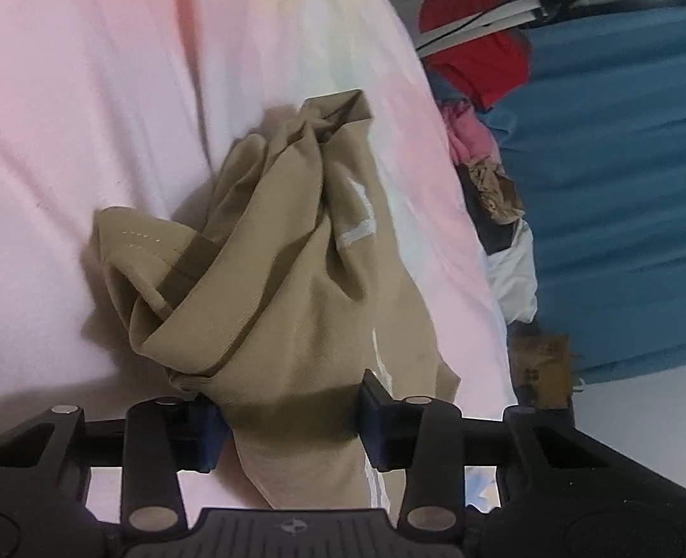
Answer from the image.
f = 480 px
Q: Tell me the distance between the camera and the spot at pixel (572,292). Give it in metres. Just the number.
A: 1.91
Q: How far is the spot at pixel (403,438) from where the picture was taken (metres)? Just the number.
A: 0.10
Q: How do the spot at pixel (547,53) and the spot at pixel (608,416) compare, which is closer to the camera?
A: spot at pixel (547,53)
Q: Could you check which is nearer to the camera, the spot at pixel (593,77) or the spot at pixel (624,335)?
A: spot at pixel (593,77)
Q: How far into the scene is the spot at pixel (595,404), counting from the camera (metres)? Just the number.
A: 2.03
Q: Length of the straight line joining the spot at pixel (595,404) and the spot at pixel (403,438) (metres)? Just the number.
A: 2.36
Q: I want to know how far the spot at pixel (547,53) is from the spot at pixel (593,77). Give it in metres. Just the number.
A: 0.19
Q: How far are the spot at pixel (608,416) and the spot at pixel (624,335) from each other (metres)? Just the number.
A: 0.38
